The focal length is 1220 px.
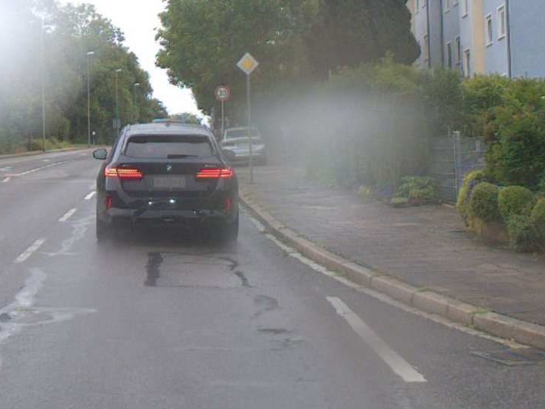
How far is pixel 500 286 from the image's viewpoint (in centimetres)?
1114

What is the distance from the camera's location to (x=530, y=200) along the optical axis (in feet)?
45.6

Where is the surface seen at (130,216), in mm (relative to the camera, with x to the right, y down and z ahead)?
(-1744, 144, 14933)

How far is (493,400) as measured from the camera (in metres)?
6.98

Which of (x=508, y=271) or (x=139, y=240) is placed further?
(x=139, y=240)

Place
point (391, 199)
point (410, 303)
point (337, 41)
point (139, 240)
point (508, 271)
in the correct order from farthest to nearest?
point (337, 41) → point (391, 199) → point (139, 240) → point (508, 271) → point (410, 303)

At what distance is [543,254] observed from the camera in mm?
13206

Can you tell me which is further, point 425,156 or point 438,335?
point 425,156

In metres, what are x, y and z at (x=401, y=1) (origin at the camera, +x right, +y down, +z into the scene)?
(5.79, -8.74, 55.13)

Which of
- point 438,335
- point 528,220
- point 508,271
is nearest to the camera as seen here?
point 438,335

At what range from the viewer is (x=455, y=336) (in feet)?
30.5

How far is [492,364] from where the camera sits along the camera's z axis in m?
8.08

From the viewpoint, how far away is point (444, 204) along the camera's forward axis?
66.8ft

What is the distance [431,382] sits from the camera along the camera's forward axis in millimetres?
7404

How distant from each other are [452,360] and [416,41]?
48.5 metres

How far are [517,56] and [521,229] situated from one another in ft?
117

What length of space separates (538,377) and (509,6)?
42318 millimetres

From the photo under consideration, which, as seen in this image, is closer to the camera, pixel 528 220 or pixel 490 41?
pixel 528 220

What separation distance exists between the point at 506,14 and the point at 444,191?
28.2 m

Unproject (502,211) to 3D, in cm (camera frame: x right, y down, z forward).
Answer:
(264, 6, 1435)

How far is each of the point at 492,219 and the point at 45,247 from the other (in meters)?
5.43

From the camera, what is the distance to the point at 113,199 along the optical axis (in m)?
15.0

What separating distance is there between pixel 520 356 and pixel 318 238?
7.01m
